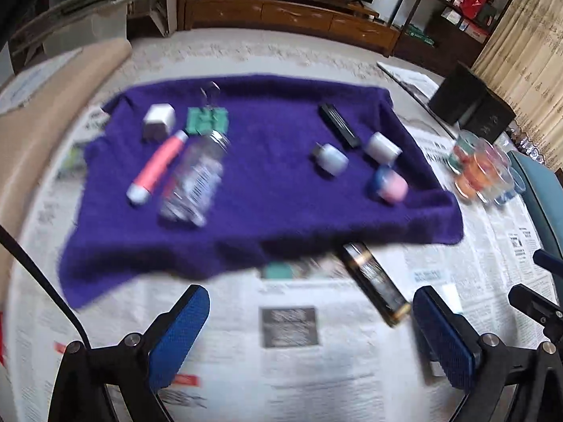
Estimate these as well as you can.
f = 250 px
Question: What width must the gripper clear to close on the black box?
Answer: 2.4cm.

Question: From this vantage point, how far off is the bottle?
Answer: 15.8cm.

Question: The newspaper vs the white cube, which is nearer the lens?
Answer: The newspaper.

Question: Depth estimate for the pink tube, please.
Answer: 18.1cm.

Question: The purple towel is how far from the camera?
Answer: 15.3cm.

